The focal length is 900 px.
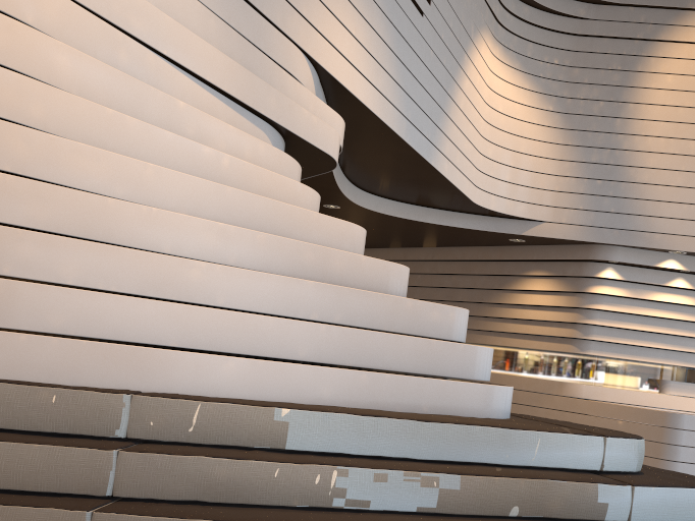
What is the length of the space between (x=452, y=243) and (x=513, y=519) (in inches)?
332

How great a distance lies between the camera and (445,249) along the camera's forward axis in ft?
40.4

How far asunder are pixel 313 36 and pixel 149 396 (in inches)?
119

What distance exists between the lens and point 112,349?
323cm

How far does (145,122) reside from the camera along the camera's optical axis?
12.1 ft

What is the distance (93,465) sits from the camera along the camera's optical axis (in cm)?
295

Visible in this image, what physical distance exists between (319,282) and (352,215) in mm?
6579

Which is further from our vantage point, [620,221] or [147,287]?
[620,221]

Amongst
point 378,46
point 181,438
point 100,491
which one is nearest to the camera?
point 100,491

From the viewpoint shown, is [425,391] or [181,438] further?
[425,391]

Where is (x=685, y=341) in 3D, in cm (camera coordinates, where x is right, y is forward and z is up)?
(407, 1086, -98)

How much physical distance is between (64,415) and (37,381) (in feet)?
0.53

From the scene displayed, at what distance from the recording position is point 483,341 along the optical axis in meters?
11.9

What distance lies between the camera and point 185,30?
4154 mm

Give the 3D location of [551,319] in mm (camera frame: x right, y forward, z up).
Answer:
(2510, 11063, -724)

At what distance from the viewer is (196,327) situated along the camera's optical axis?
3.50 meters

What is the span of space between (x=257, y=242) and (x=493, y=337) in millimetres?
8339

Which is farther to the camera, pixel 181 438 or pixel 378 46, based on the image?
pixel 378 46

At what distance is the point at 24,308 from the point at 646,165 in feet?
28.0

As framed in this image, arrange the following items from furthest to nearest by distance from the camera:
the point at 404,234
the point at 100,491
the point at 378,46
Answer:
the point at 404,234, the point at 378,46, the point at 100,491

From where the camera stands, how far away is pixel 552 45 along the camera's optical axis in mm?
10495

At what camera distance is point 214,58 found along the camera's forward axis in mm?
4385

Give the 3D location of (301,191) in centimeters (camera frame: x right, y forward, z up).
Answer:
(-24, 464, 35)
